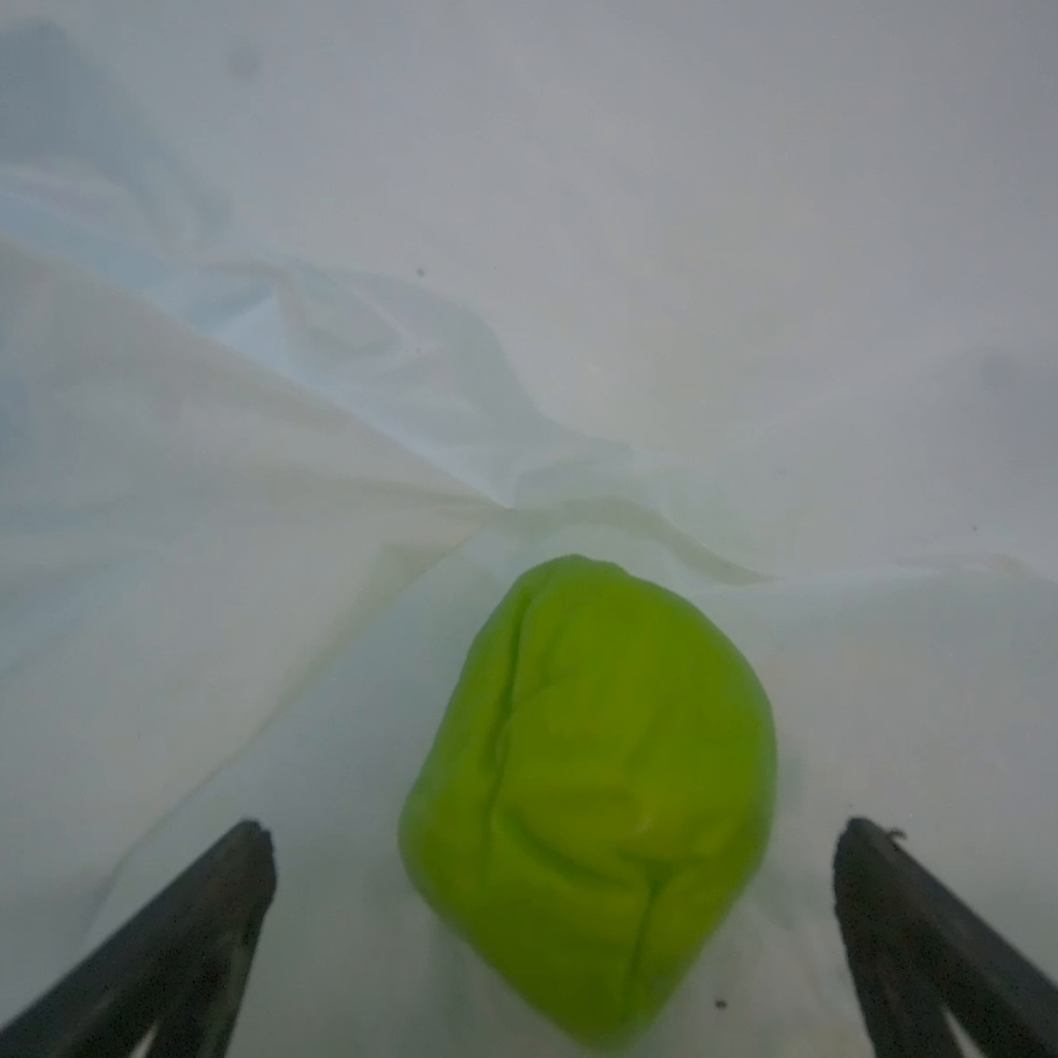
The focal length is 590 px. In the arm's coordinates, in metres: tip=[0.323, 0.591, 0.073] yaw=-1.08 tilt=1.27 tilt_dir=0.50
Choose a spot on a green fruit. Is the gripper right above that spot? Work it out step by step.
Green fruit: at (629, 824)
Spot straight below the gripper: (549, 940)
Offset right in the image ≈ 0.013 m
Offset up in the image ≈ 0.002 m
Image right, in the arm's axes = (cos(yaw), sin(yaw)) = (cos(-1.08), sin(-1.08)) = (0.471, -0.882)
Image up, in the arm's axes = (-sin(yaw), cos(yaw)) = (0.882, 0.471)
Move = offset right × image right + offset up × image up = 0.013 × (0.471, -0.882) + 0.002 × (0.882, 0.471) = (0.008, -0.011) m
Target = tip + move = (0.323, 0.591) + (0.008, -0.011) = (0.331, 0.580) m
Distance to move = √(0.008² + (-0.011)²) = 0.014 m
Lined up (within 0.02 m)? 0.014 < 0.02, so yes
